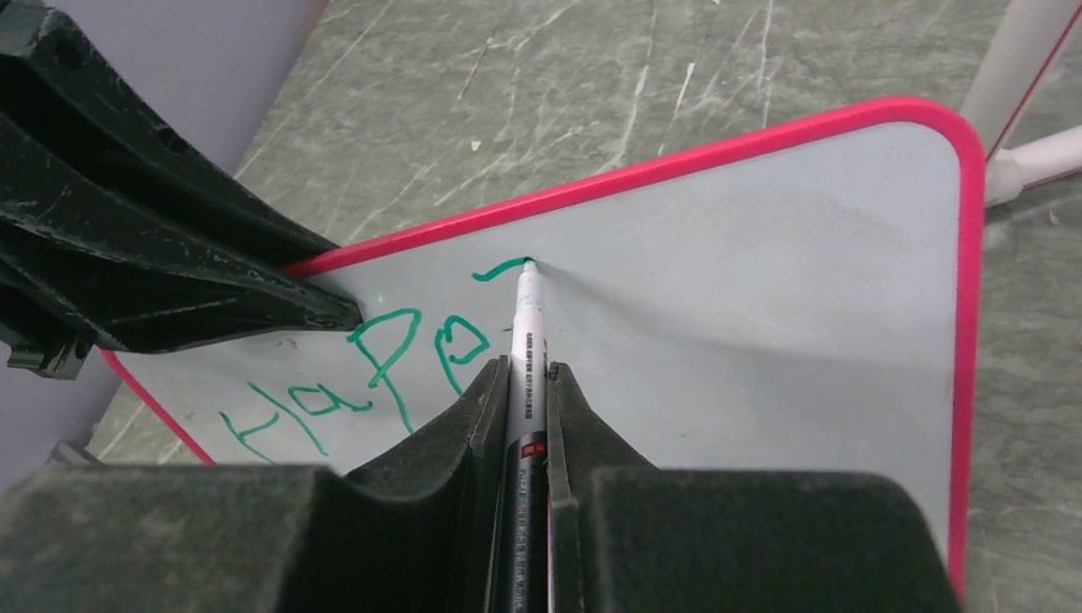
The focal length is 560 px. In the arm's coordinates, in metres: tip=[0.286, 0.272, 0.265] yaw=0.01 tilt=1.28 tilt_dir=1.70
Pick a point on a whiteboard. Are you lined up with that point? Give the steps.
Whiteboard: at (761, 262)
Spot straight below the gripper: (529, 373)
Error right in the image ~ 0.061 m
Error up in the image ~ 0.038 m
Image right, in the arm's axes = (cos(yaw), sin(yaw)) = (cos(0.01), sin(0.01)) = (1.000, 0.010)
Image up, in the arm's axes = (-sin(yaw), cos(yaw)) = (-0.010, 1.000)
Move = error right * image right + error up * image up = 0.061 * (1.000, 0.010) + 0.038 * (-0.010, 1.000) = (0.061, 0.039) m
New position = tip + move = (0.286, 0.272) + (0.061, 0.039) = (0.347, 0.311) m
Distance to move = sqrt(0.061**2 + 0.039**2) = 0.072 m
Lined up (within 0.02 m)? 0.072 >= 0.02, so no
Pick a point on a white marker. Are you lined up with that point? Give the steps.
White marker: at (523, 514)
Spot straight below the gripper: (529, 373)
Error right in the image ~ 0.017 m
Error up in the image ~ -0.037 m
Image right, in the arm's axes = (cos(yaw), sin(yaw)) = (cos(0.01), sin(0.01)) = (1.000, 0.010)
Image up, in the arm's axes = (-sin(yaw), cos(yaw)) = (-0.010, 1.000)
Move = error right * image right + error up * image up = 0.017 * (1.000, 0.010) + (-0.037) * (-0.010, 1.000) = (0.017, -0.037) m
New position = tip + move = (0.286, 0.272) + (0.017, -0.037) = (0.303, 0.235) m
Distance to move = sqrt(0.017**2 + (-0.037)**2) = 0.041 m
Lined up (within 0.02 m)? 0.041 >= 0.02, so no
